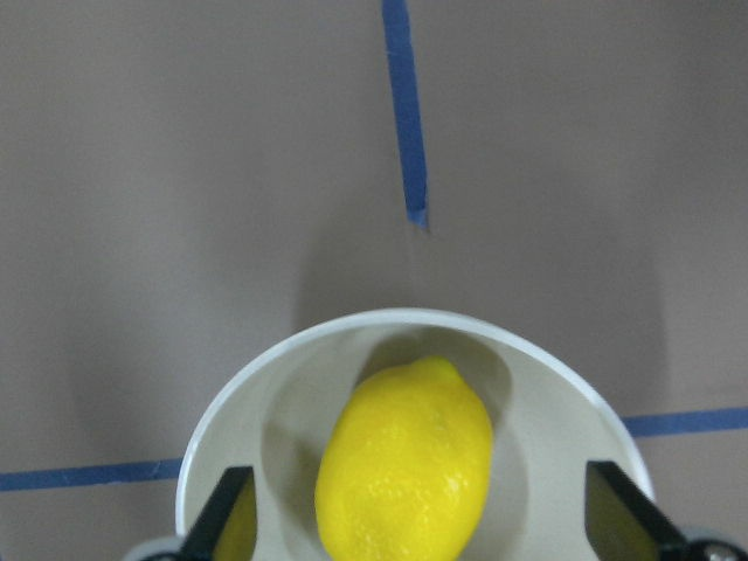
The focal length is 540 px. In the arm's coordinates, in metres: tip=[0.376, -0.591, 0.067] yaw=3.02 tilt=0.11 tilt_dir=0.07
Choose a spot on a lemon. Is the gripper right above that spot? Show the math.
Lemon: at (401, 491)
Spot straight below the gripper: (418, 445)
Gap right in the picture ≈ -0.006 m
Gap up in the picture ≈ -0.015 m
Picture right, in the arm's axes = (cos(yaw), sin(yaw)) = (cos(3.02), sin(3.02)) = (-0.993, 0.121)
Picture up, in the arm's axes = (-sin(yaw), cos(yaw)) = (-0.121, -0.993)
Move = gap right × picture right + gap up × picture up = -0.006 × (-0.993, 0.121) + (-0.015) × (-0.121, -0.993) = (0.008, 0.014) m
Goal = tip + move = (0.376, -0.591) + (0.008, 0.014) = (0.384, -0.577) m
Distance to move = √(0.008² + 0.014²) = 0.016 m
Lined up (within 0.02 m)? 0.016 < 0.02, so yes
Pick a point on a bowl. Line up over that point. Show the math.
Bowl: at (271, 417)
Spot straight below the gripper: (418, 445)
Gap right in the picture ≈ -0.061 m
Gap up in the picture ≈ -0.004 m
Picture right, in the arm's axes = (cos(yaw), sin(yaw)) = (cos(3.02), sin(3.02)) = (-0.993, 0.121)
Picture up, in the arm's axes = (-sin(yaw), cos(yaw)) = (-0.121, -0.993)
Move = gap right × picture right + gap up × picture up = -0.061 × (-0.993, 0.121) + (-0.004) × (-0.121, -0.993) = (0.061, -0.003) m
Goal = tip + move = (0.376, -0.591) + (0.061, -0.003) = (0.437, -0.594) m
Distance to move = √(0.061² + (-0.003)²) = 0.061 m
Lined up before the move (within 0.02 m)? 0.061 ≥ 0.02, so no
